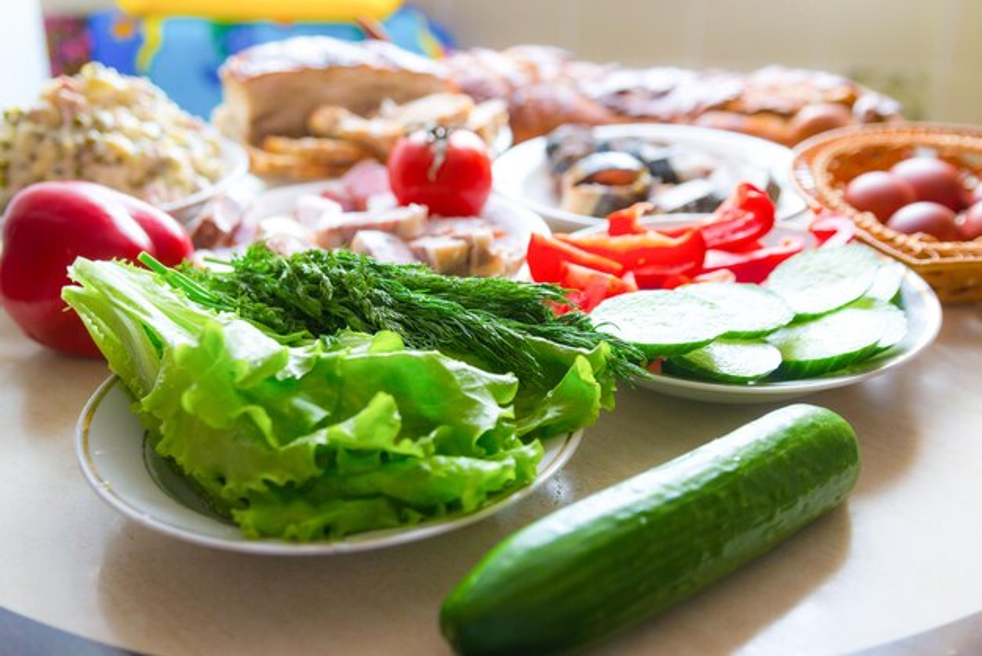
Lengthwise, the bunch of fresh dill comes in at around 21.8 cm.
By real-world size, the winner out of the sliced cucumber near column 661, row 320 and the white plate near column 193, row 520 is the white plate.
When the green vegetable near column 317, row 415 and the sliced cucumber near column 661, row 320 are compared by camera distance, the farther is the sliced cucumber.
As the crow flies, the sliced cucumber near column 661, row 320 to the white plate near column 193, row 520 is 23.1 cm.
